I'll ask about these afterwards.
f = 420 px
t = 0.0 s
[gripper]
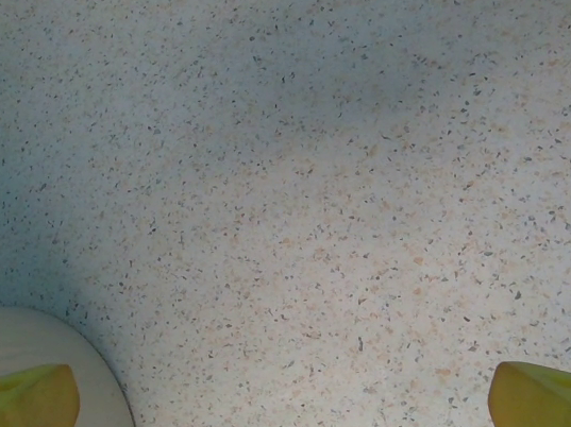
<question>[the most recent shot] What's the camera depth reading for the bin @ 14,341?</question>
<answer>0.225 m</answer>
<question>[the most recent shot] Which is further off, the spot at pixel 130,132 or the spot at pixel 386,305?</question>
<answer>the spot at pixel 130,132</answer>
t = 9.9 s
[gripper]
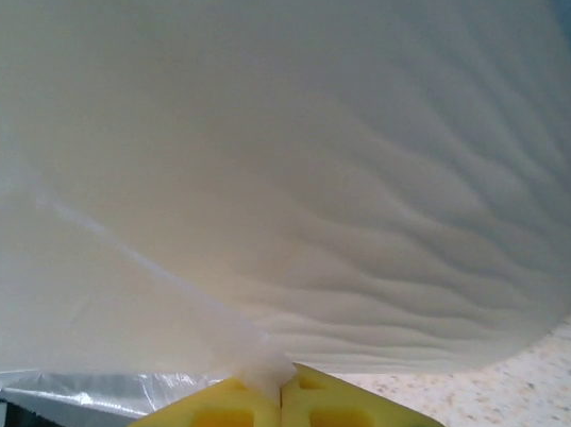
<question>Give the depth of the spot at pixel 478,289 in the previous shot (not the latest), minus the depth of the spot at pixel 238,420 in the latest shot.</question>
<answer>0.153 m</answer>
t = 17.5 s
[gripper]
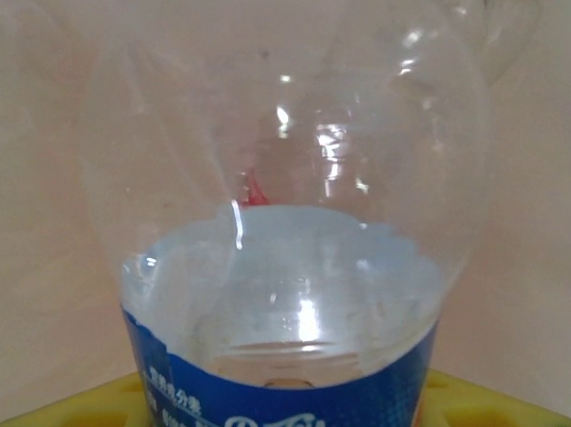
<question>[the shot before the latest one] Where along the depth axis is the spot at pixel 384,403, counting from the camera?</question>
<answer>0.070 m</answer>
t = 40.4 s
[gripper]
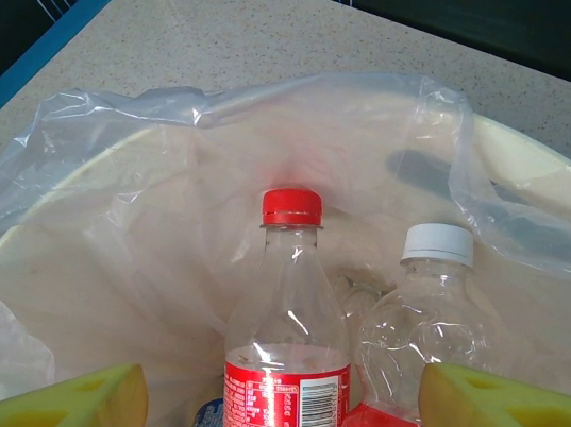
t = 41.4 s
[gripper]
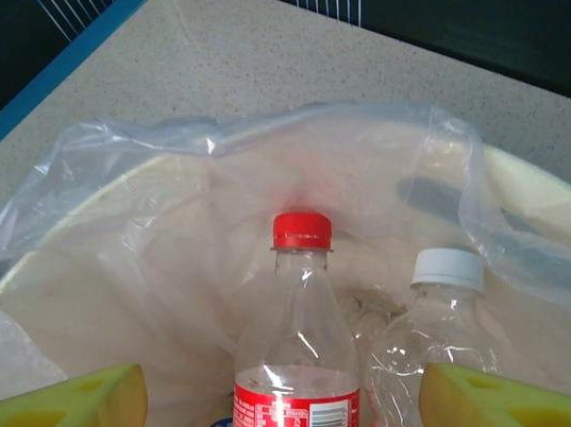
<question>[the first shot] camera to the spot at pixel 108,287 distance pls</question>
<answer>0.280 m</answer>
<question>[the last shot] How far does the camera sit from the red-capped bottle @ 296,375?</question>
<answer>0.185 m</answer>
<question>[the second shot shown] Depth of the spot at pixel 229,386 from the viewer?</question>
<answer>0.076 m</answer>
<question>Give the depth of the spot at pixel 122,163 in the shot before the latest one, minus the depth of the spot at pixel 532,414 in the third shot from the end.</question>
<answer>0.100 m</answer>
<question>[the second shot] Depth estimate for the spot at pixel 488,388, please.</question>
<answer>0.223 m</answer>
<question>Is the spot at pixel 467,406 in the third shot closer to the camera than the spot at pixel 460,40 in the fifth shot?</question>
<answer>yes</answer>
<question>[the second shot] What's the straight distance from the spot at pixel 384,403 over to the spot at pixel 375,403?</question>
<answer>0.002 m</answer>
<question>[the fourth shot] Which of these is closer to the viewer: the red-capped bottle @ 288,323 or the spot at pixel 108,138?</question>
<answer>the spot at pixel 108,138</answer>
